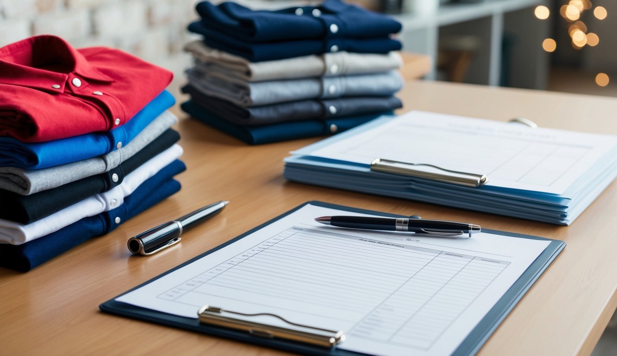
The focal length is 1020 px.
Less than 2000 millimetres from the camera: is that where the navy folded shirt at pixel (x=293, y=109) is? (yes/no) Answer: yes
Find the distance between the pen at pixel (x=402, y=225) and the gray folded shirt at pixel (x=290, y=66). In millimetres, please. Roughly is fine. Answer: 323
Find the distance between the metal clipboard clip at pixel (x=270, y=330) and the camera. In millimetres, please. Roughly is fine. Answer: 731
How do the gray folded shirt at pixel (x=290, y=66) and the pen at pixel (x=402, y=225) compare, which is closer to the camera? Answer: pen
